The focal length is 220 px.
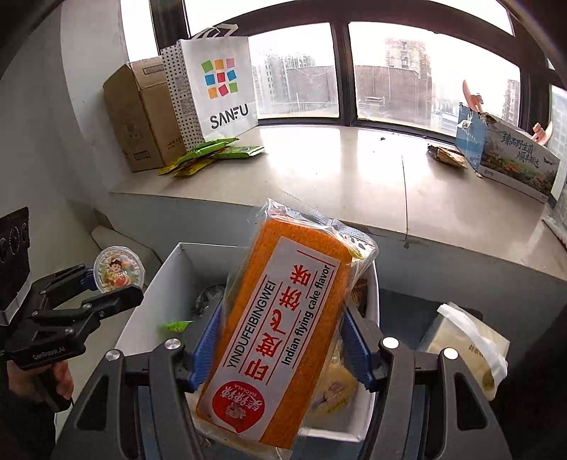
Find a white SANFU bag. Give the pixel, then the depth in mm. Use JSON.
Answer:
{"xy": [219, 88], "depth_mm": 566}

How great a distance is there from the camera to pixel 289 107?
28.72 inches

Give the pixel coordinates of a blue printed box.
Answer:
(510, 155)

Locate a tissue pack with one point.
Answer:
(467,346)

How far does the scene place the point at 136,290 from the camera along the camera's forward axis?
141mm

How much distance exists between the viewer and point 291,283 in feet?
0.352

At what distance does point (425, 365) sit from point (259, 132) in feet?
2.581

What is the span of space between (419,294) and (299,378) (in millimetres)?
317

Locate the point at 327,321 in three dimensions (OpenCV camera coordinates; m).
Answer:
(0.023, 0.037, 0.100)

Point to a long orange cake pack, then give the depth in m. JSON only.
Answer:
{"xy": [284, 318], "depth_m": 0.101}

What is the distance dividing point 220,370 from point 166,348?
0.107 ft

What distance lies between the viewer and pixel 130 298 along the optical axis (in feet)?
0.452

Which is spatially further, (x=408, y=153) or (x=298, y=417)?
(x=408, y=153)

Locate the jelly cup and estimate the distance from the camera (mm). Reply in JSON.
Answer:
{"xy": [118, 269], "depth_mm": 145}

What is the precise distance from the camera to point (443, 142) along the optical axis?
509 millimetres

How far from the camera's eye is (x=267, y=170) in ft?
1.447

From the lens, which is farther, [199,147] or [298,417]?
[199,147]

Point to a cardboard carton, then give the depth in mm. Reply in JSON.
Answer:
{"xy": [141, 117], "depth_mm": 480}

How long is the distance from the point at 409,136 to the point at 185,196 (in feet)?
2.221

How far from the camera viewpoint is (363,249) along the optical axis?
0.410ft

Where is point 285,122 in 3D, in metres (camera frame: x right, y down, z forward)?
(0.021, -0.475, 0.756)

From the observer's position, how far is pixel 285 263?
0.365 ft

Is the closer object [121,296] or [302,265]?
[302,265]
